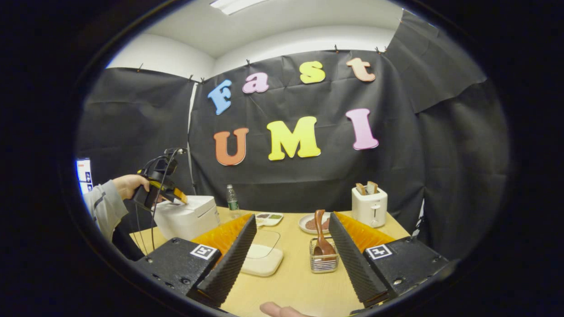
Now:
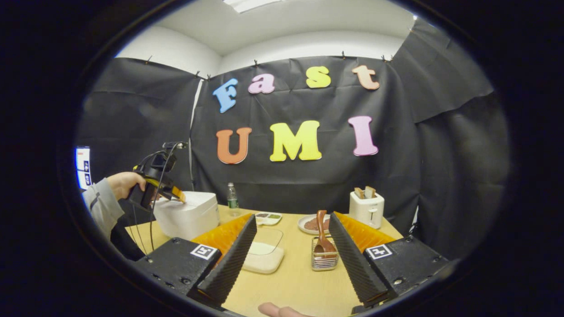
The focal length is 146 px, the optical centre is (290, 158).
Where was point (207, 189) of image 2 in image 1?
[208, 191]
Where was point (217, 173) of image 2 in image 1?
[217, 175]
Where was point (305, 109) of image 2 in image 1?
[301, 105]
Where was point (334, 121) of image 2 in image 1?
[331, 116]
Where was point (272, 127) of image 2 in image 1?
[268, 126]
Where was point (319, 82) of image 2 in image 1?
[313, 77]
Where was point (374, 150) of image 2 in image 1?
[375, 143]
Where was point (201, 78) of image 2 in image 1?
[195, 82]
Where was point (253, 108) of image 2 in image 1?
[249, 108]
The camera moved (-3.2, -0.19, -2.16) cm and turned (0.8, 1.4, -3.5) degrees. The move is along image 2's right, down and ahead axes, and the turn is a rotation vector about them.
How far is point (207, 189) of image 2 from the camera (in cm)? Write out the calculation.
Same point in image 1: (208, 191)
Lens distortion: too large to triangulate
Estimated depth ~ 105.7 cm
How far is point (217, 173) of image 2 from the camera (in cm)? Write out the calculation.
Same point in image 1: (217, 175)
Lens distortion: too large to triangulate
Estimated depth ~ 104.6 cm
